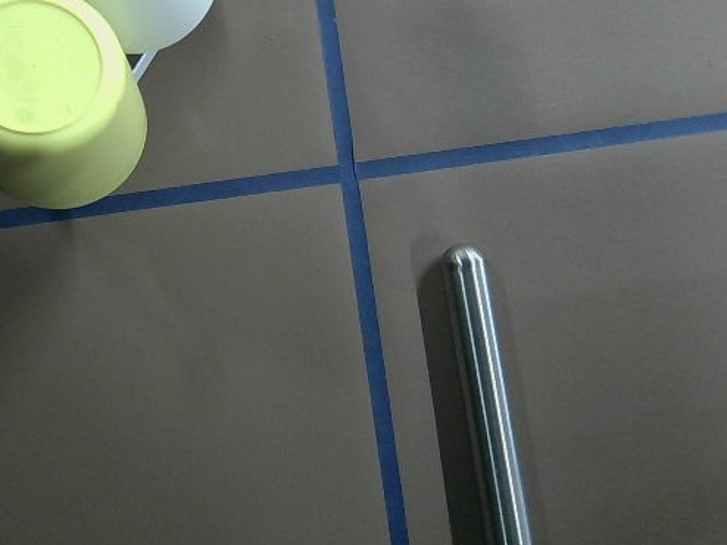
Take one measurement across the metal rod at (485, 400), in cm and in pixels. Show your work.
Physical size ~ 1.8 cm
Opposite edges: (471, 403), (506, 397)
Apparent size = sqrt((506 - 471)**2 + (403 - 397)**2) = 36 px
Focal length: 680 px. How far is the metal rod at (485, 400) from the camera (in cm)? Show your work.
Depth = focal length * physical size / apparent size = 680 * 1.8 / 36 = 34.0 cm
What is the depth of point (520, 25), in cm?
37.4
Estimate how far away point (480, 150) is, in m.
0.373
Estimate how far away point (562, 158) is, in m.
0.372
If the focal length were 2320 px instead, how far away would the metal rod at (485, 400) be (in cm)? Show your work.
Depth = focal length * physical size / apparent size = 2320 * 1.8 / 36 = 116.0 cm
